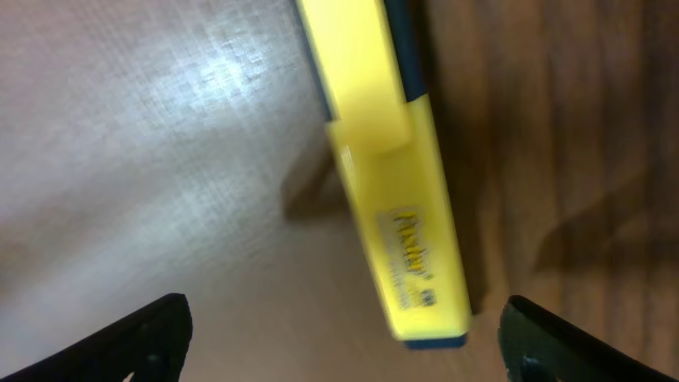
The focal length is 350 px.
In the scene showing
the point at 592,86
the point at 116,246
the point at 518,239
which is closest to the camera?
the point at 592,86

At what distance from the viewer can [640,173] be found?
0.090 meters

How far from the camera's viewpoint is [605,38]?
0.078 meters

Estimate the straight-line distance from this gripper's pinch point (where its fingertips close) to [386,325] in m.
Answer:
0.044

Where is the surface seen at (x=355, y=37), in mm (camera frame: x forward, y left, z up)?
(71, -3, 32)

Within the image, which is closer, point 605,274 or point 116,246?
point 605,274

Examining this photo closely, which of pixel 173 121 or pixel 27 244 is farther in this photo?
pixel 27 244

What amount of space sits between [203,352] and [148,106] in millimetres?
115

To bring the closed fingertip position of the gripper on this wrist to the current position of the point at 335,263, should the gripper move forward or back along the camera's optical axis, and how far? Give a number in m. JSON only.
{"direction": "forward", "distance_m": 0.026}

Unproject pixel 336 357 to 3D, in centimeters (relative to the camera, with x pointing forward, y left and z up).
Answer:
(14.5, 0.2, -7.0)

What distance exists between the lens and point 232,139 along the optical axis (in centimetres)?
10.6

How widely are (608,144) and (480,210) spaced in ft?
0.118

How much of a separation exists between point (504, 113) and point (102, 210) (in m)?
0.141

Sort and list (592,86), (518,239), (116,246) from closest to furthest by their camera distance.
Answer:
(592,86), (518,239), (116,246)

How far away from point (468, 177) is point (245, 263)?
8.4 centimetres

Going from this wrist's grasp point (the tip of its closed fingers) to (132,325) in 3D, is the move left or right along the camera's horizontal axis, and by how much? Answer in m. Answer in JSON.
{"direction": "left", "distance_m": 0.044}

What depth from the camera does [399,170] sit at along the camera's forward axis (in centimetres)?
8.5

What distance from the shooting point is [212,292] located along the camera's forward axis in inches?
5.49

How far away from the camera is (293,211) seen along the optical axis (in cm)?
11.4

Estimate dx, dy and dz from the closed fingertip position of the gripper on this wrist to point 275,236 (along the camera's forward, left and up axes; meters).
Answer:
(0.025, 0.022, 0.018)

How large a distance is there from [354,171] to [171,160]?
0.065 meters

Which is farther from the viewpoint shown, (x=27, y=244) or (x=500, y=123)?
(x=27, y=244)

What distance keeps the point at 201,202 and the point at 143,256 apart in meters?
0.041

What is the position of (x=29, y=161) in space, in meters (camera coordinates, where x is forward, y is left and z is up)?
(0.124, 0.114, 0.011)

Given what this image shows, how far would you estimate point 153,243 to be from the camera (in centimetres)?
13.2

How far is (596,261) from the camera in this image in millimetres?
104

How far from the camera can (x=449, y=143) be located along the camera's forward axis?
0.311 ft
